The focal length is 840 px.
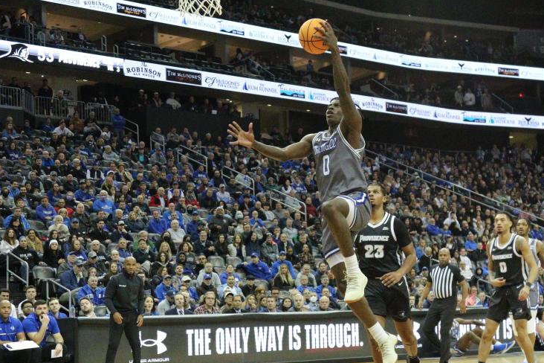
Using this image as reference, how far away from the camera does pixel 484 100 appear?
45.7 meters

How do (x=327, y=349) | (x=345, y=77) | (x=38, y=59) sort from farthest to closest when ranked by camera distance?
(x=38, y=59) > (x=327, y=349) > (x=345, y=77)

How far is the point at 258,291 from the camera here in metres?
18.8

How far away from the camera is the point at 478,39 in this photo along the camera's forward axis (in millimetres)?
49996

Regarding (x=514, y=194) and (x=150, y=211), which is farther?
(x=514, y=194)

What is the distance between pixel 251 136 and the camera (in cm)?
899

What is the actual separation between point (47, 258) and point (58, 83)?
18.6m

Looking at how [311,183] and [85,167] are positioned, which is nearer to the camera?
[85,167]

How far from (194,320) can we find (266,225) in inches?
327

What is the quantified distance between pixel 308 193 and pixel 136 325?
1565 centimetres

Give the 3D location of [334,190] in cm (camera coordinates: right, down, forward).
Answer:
(64, 9, 853)

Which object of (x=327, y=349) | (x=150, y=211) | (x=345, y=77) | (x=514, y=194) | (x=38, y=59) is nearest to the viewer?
(x=345, y=77)

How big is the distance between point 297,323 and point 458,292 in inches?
263

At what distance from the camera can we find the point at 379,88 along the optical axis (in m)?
43.5

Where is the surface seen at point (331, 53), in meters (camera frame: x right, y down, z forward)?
(0.57, -1.22, 8.04)

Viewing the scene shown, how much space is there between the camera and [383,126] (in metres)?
45.0

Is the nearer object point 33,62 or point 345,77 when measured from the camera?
point 345,77

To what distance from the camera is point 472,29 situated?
4952 centimetres

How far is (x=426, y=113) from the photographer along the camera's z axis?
4265 cm

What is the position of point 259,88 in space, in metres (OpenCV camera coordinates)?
(-0.53, -4.02, 36.46)

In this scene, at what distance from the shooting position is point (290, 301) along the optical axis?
18.8 metres

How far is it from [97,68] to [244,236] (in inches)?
472

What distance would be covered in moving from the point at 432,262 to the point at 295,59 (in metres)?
20.4
